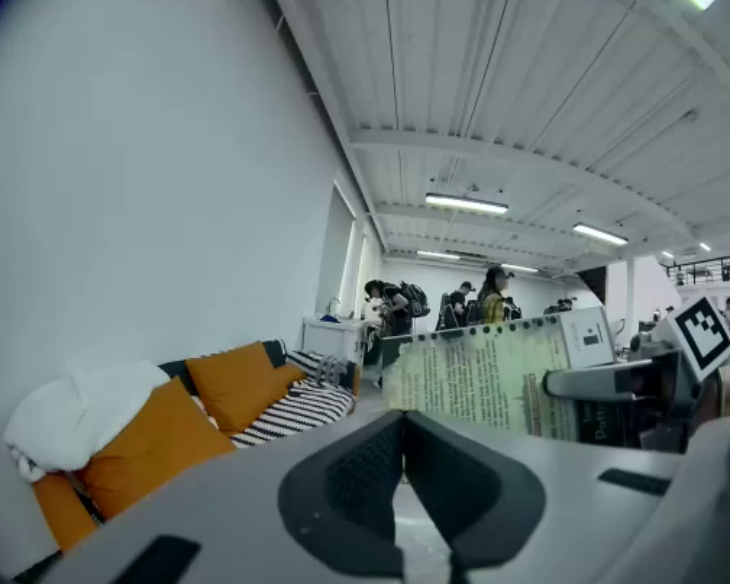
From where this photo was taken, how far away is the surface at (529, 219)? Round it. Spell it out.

Three hundred thirty-one centimetres.

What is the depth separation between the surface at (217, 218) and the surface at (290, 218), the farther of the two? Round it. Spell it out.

Seventy centimetres.

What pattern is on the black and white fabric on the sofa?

Stripes.

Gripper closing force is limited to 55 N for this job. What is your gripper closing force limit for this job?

My gripper closing force limit is 55 N.

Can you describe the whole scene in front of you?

I see a large white room with a ribbed ceiling and long strip lights, and a sofa with pillows and a white blanket along the left wall. Several people, some wearing backpacks, are in the background. Close to me are dark gripper fingers, with a greenish printed sheet and another device bearing a square marker to the right.

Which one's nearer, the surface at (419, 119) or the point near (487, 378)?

The point near (487, 378).

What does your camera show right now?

It shows a bright indoor space with a sofa on the left, people in the background, and a printed sheet beyond the gripper fingers.

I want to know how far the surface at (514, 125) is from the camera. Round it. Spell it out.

One hundred fifty-five centimetres.

